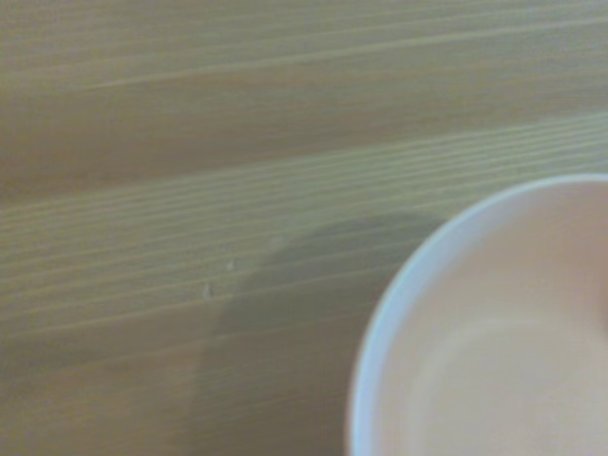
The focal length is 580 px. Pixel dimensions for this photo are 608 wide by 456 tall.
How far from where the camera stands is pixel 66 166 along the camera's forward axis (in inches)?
7.24

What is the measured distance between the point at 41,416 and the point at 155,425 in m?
0.031

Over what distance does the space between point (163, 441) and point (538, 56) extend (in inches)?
7.06

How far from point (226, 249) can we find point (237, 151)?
33mm

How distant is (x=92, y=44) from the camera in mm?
197

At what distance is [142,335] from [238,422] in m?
0.037

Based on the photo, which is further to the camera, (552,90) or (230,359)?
(552,90)

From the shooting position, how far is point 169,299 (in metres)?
0.175

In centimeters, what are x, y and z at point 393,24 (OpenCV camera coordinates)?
(3.3, -7.4, 21.0)

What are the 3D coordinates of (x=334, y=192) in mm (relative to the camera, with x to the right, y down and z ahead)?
(11, -13, 190)

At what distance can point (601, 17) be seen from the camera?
219mm

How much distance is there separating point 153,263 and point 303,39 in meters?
0.094

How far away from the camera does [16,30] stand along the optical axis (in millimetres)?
196

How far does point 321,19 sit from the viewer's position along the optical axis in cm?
20.8

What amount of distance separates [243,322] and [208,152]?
5.7cm

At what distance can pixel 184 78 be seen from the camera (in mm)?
197

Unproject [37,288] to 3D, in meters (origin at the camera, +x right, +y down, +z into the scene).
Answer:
(-0.077, 0.017, 0.172)

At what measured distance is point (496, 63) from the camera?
0.209 metres

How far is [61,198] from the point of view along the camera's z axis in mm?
181
